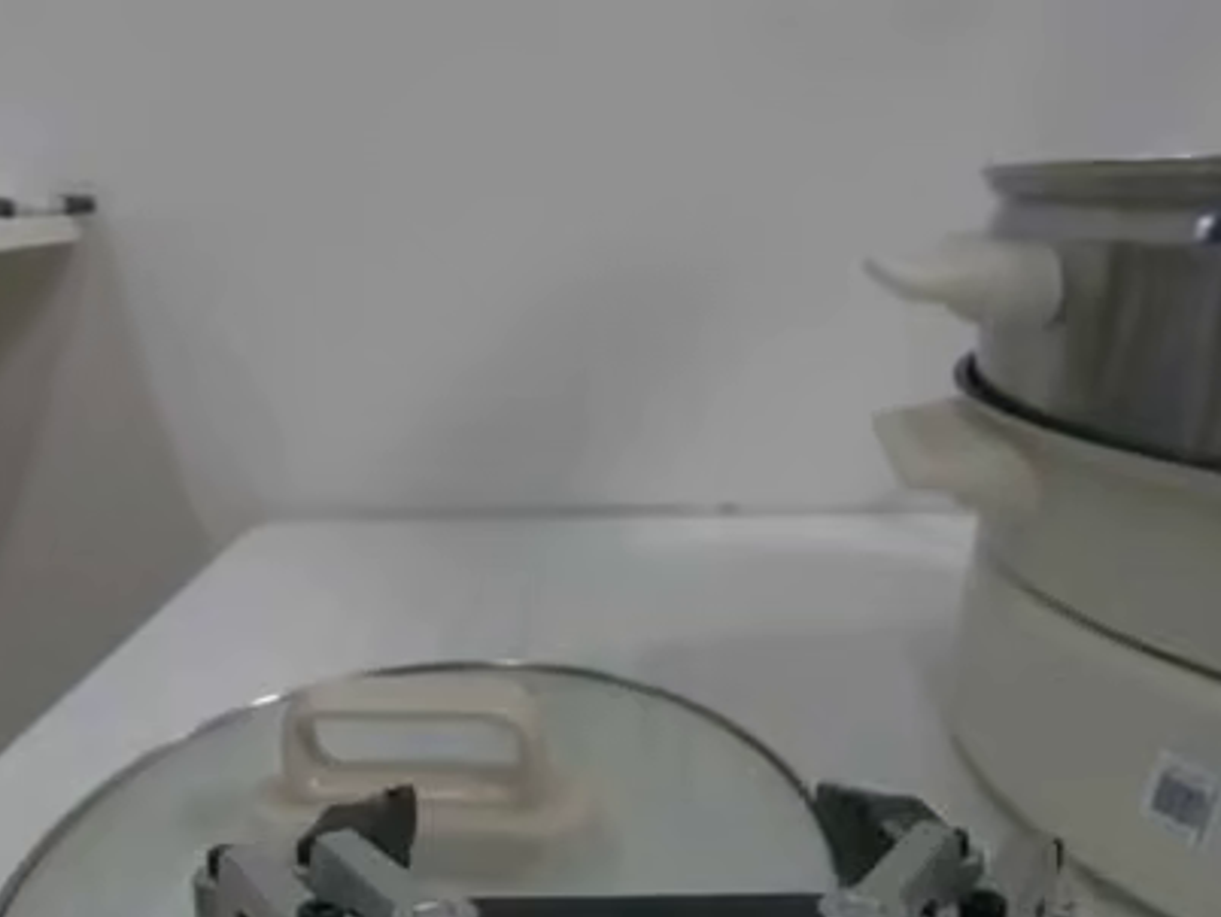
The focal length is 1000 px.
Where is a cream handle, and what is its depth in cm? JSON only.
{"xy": [487, 699], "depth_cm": 31.8}
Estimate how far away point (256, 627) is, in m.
0.546
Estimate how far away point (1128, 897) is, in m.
0.318
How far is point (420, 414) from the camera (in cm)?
67.9
